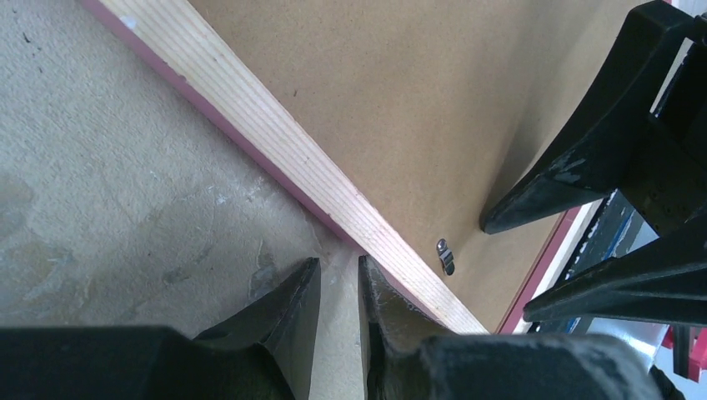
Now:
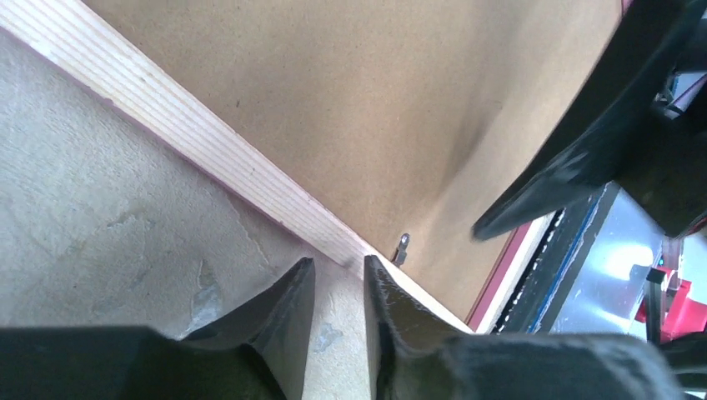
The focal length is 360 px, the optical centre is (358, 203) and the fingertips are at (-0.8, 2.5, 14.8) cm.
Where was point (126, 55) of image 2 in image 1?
[202, 34]
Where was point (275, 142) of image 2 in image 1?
[327, 134]
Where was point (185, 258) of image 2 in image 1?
[247, 236]
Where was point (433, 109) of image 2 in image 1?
[476, 114]
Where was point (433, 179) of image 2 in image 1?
[472, 186]
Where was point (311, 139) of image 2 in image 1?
[360, 134]
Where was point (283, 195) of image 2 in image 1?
[333, 187]
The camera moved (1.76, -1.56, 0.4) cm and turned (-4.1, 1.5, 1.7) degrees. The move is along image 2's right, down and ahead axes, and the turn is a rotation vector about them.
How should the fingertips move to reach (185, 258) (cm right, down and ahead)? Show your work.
In image 1: (247, 236)
Lens distortion: small
Corrected for the turn = (247, 236) rotated by (4.1, -1.5, -1.7) degrees = (238, 214)
Parallax in x = 238 − 185 = 53 px
Pixels from centre = 238 − 358 = -120 px
Depth = (focal length × move right − pixels from centre × move ahead) ÷ parallax = (360 × 1.76 − (-120) × 0.4) ÷ 53 = (633.6 − (-48)) ÷ 53 = 681.6 ÷ 53 = 12.9 cm
Right of the camera = (x − centre x) × depth ÷ focal length = (185 − 358) × 12.9 ÷ 360 = -6.2 cm
Down from the camera = (y − centre y) × depth ÷ focal length = (258 − 203) × 12.9 ÷ 360 = 2.0 cm
From the fingertips = (right, down, depth) − fingertips = (-6.2, 2.0, 12.9) − (-0.8, 2.5, 14.8) = (-5.4, -0.5, -1.9) cm
Between the fingers? no
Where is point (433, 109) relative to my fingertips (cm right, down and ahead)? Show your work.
In image 1: (476, 114)
Lens distortion: small
Corrected for the turn = (476, 114) rotated by (4.1, -1.5, -1.7) degrees = (465, 84)
Parallax in x = 465 − 433 = 32 px
Pixels from centre = 465 − 358 = 107 px
Depth = (focal length × move right − pixels from centre × move ahead) ÷ parallax = (360 × 1.76 − 107 × 0.4) ÷ 32 = (633.6 − 42.8) ÷ 32 = 590.8 ÷ 32 = 18.5 cm
Right of the camera = (x − centre x) × depth ÷ focal length = (433 − 358) × 18.5 ÷ 360 = 3.9 cm
Down from the camera = (y − centre y) × depth ÷ focal length = (109 − 203) × 18.5 ÷ 360 = -4.8 cm
From the fingertips = (right, down, depth) − fingertips = (3.9, -4.8, 18.5) − (-0.8, 2.5, 14.8) = (4.7, -7.3, 3.7) cm
Between the fingers? no
